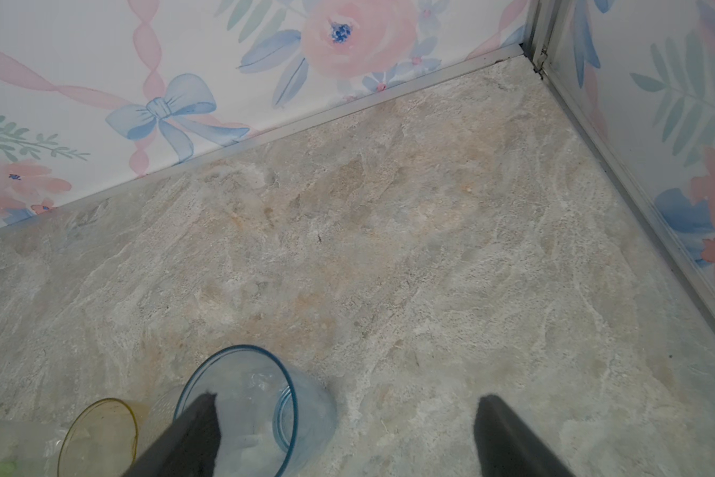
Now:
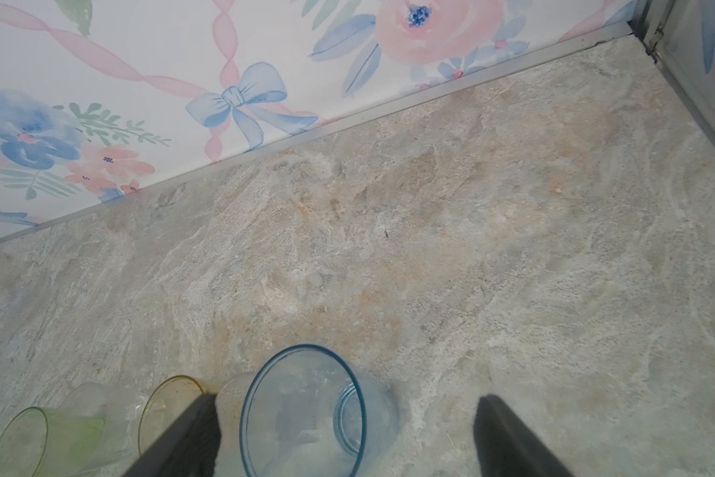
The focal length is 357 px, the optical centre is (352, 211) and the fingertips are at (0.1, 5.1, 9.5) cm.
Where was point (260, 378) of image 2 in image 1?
[191, 386]
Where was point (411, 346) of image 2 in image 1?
[345, 343]
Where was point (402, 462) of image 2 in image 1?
[341, 454]
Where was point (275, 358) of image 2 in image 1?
[207, 363]
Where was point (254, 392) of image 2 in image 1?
[187, 399]
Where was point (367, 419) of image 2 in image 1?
[300, 408]
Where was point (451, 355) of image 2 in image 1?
[382, 346]
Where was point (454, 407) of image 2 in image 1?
[387, 395]
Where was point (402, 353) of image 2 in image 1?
[338, 350]
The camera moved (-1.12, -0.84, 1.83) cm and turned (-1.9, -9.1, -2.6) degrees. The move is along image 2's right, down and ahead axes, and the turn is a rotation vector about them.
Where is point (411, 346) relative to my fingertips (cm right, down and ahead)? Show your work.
Match in image 1: (345, 343)
Lens distortion: small, but non-square pixels can throw off triangulation
Depth ≈ 34.8 cm
Right of the camera ≈ 5.7 cm
Down from the camera ≈ 12.4 cm
From the fingertips = (right, down, depth) − fingertips = (5.7, 12.4, 34.8) − (0.1, 5.1, 9.5) = (5.6, 7.3, 25.3) cm
Between the fingers? no
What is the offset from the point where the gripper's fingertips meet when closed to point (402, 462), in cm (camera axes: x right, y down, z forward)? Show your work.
Match in image 1: (341, 454)
Lens distortion: small
With the camera's turn undone = (341, 454) rotated by (1.9, 9.1, 2.6) degrees = (387, 439)
Disparity in y = 439 − 462 = -23 px
Pixels from centre = 439 − 211 = 228 px
Depth = (focal length × move down − pixels from centre × move ahead) ÷ disparity = (357 × (-0.84) − 228 × 1.83) ÷ (-23) = (-299.88 − 417.24) ÷ (-23) = -717.12 ÷ (-23) = 31.2 cm
Right of the camera ≈ 4.4 cm
Down from the camera ≈ 20.5 cm
From the fingertips = (right, down, depth) − fingertips = (4.4, 20.5, 31.2) − (0.1, 5.1, 9.5) = (4.3, 15.4, 21.7) cm
Between the fingers? no
